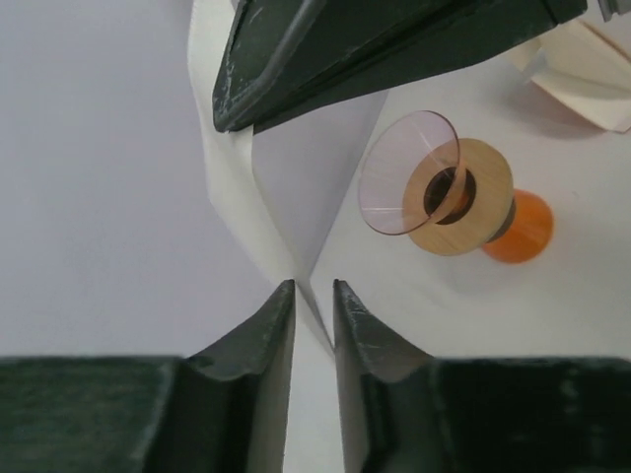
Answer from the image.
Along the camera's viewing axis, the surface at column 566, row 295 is 40.5 centimeters out.
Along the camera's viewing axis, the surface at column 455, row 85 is 59.1 centimeters out.
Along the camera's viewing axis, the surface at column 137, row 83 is 53.1 centimeters out.
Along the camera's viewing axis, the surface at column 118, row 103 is 53.1 centimeters out.
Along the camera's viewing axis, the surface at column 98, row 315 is 62.5 centimeters out.
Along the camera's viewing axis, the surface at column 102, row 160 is 54.6 centimeters out.
